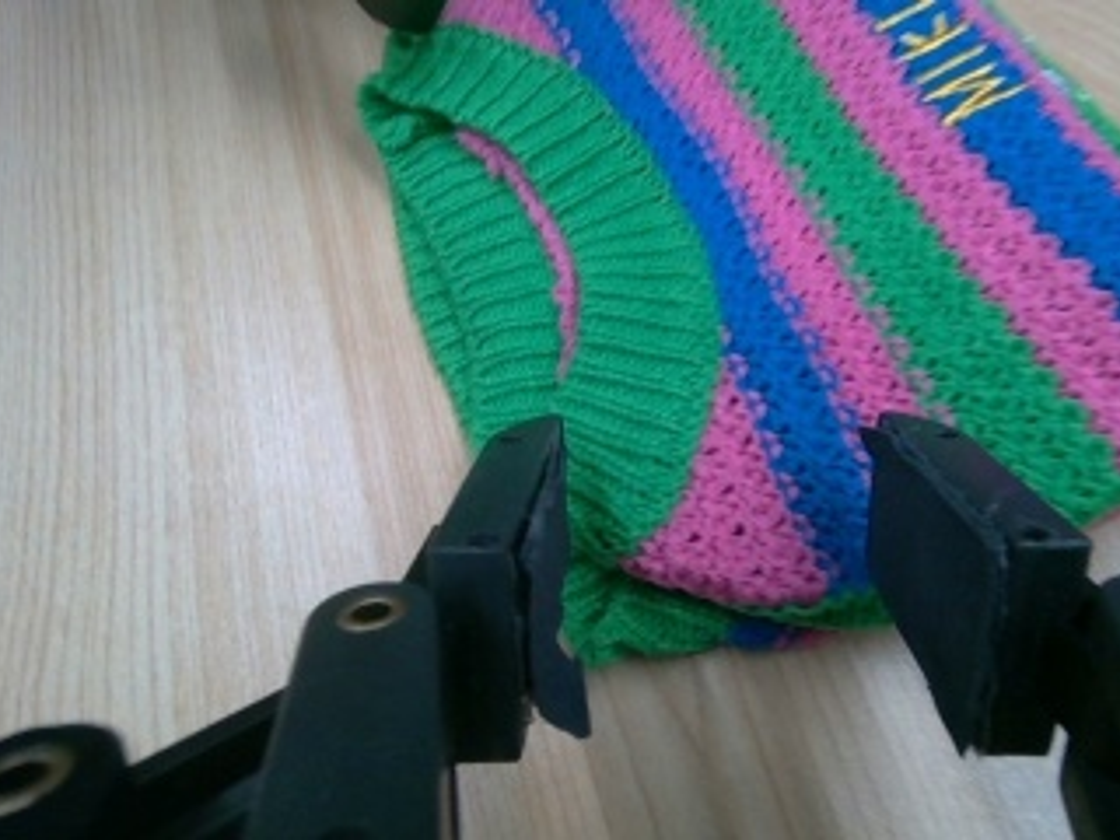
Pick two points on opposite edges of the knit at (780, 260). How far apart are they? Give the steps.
Real span ≈ 12.4 cm
Edge pixels: (455, 406), (1104, 116)
Span in the image = √((1104 − 455)² + (406 − 116)²) = 711 px
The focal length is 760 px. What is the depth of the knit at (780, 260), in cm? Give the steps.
Distance from the camera = focal length × real span / span in the image = 760 × 12.4 / 711 = 13.3 cm
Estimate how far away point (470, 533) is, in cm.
7.0
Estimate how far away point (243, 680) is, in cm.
11.5
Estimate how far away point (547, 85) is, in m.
0.156
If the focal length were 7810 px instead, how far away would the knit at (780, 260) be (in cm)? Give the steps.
Distance from the camera = focal length × real span / span in the image = 7810 × 12.4 / 711 = 136.2 cm
